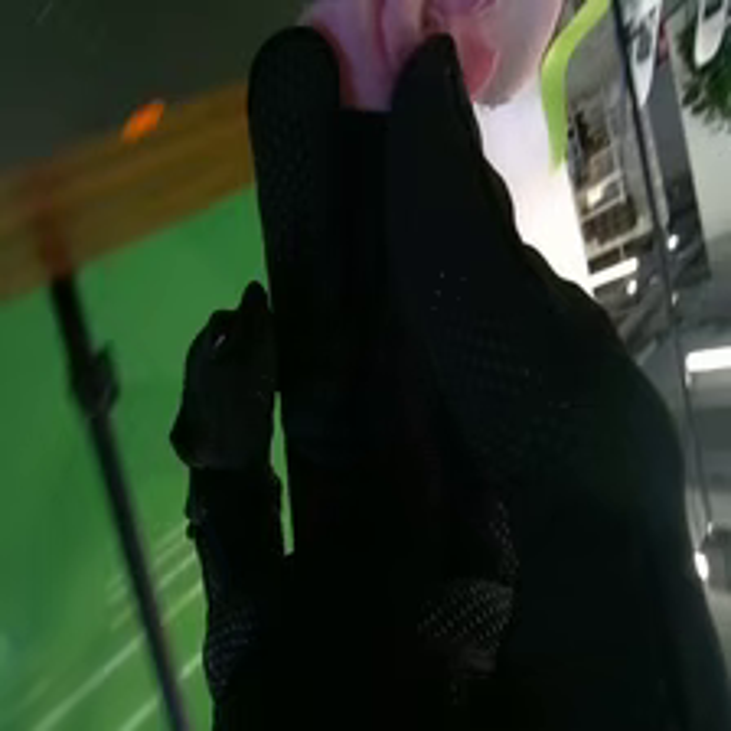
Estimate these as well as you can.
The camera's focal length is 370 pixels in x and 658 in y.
Query: I'd like the distance from the camera to the spot at pixel (31, 132).
1: 19cm
2: 67cm
3: 127cm
4: 35cm
Result: 1
Query: Give the depth of the spot at pixel (31, 125) relative to the camera.
1: 9cm
2: 2cm
3: 4cm
4: 19cm
Result: 4
